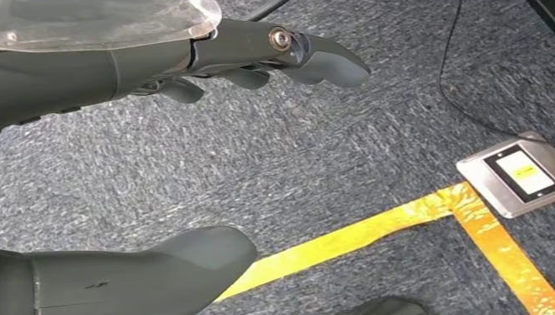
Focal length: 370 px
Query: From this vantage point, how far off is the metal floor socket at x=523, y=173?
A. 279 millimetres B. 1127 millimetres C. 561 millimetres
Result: C
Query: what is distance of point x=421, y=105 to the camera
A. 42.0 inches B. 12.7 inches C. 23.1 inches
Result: C
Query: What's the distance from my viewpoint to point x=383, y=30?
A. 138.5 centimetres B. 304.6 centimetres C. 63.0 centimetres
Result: C
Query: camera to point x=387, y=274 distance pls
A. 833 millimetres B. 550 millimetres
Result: B
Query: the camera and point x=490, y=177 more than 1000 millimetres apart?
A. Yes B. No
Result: B
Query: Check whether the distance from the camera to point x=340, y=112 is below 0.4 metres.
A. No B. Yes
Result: A
